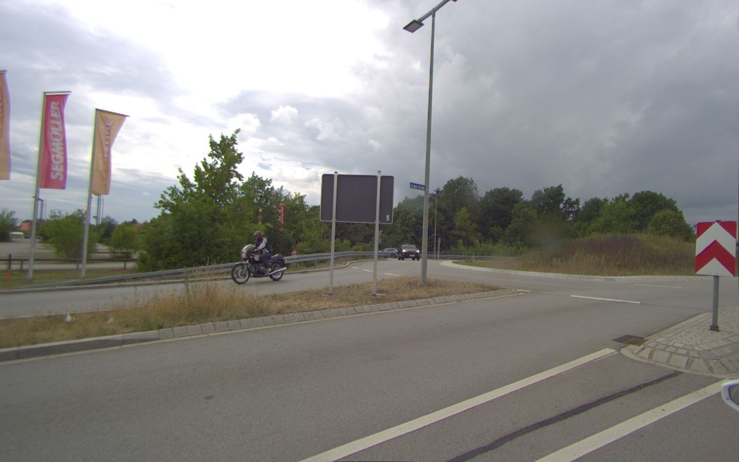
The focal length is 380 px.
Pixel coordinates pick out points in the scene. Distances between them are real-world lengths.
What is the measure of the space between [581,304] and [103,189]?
20266 millimetres

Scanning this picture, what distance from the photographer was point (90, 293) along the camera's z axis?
358 inches

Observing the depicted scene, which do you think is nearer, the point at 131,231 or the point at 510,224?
the point at 131,231

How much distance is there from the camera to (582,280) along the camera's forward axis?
13886 mm

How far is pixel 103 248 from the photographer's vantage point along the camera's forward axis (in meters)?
34.6

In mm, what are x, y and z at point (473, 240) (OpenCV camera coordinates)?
(15253, 1016, 57346)

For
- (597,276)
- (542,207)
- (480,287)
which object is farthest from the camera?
(542,207)

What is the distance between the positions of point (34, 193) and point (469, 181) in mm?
69295

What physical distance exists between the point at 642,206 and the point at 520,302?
3082 inches

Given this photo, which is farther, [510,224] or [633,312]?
[510,224]

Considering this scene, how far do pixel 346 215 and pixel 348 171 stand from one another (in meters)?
1.00

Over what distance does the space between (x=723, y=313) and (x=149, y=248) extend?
1012 inches

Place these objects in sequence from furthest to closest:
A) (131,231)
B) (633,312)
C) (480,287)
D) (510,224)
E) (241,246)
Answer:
1. (510,224)
2. (131,231)
3. (241,246)
4. (480,287)
5. (633,312)

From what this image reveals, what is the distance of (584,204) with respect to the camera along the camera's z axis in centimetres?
7159

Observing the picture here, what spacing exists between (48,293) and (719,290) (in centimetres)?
1827

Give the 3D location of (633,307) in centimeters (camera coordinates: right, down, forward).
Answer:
(557, 151, 810)

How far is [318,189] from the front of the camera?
9.02m

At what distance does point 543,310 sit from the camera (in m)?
7.49

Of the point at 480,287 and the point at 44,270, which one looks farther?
the point at 44,270

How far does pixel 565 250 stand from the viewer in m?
25.3

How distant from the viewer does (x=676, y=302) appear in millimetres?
8834

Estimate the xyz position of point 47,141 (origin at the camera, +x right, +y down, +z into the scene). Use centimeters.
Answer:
(-1430, -391, 1670)

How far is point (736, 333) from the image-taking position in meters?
5.13
